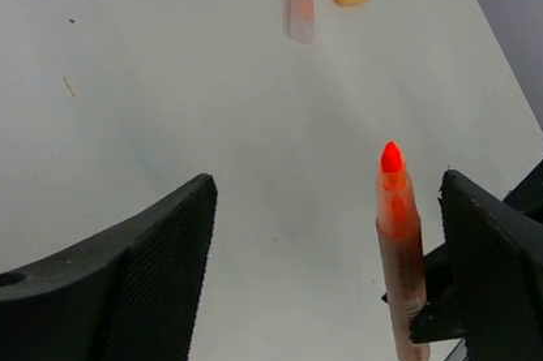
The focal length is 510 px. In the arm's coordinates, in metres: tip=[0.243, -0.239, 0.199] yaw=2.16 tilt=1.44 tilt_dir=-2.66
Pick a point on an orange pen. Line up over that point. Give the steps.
Orange pen: pixel (398, 222)
Where the gripper would land: (104, 290)
Error right in the image ≈ -0.001 m
Error up in the image ≈ -0.020 m (as if seen from straight overhead; perspective puts the point's pixel above the landing spot)
Image right, in the arm's axes = (cos(yaw), sin(yaw)) = (cos(2.16), sin(2.16)) = (-0.556, 0.831)
Image up, in the arm's axes = (-sin(yaw), cos(yaw)) = (-0.831, -0.556)
Move = error right × image right + error up × image up = -0.001 × (-0.556, 0.831) + (-0.020) × (-0.831, -0.556) = (0.017, 0.010) m
Goal = tip + move = (0.243, -0.239) + (0.017, 0.010) = (0.260, -0.229) m
Length of the move = √(0.017² + 0.010²) = 0.01972 m
Lined up before the move (within 0.02 m)? 0.01972 < 0.02, so yes
